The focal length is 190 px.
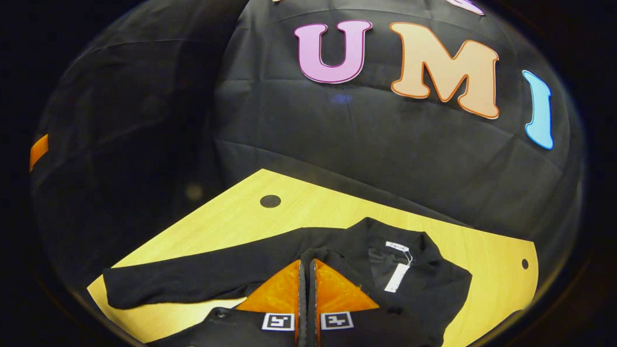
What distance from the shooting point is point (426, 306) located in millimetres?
194

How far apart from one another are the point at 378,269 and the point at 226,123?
0.975 m

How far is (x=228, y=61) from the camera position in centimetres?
73.9

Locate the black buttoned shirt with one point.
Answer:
(418,275)

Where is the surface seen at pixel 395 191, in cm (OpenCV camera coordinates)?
(30.6, 6.2, 62.0)

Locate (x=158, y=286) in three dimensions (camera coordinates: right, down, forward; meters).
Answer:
(-0.251, 0.201, 0.182)

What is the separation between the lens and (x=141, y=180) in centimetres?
63.9

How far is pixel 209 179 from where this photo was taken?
3.421ft

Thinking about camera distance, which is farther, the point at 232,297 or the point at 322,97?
the point at 322,97

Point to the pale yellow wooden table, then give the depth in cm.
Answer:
(215, 222), 38.8 cm

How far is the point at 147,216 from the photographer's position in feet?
2.292

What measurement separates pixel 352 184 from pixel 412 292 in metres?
0.507

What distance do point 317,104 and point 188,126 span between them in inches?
24.80

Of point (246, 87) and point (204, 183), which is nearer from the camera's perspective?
point (246, 87)

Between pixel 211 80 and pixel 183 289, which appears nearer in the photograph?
pixel 183 289

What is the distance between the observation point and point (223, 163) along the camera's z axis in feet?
3.445

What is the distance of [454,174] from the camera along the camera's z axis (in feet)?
1.576

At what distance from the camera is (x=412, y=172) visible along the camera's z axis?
1.850 ft

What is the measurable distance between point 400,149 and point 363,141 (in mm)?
129
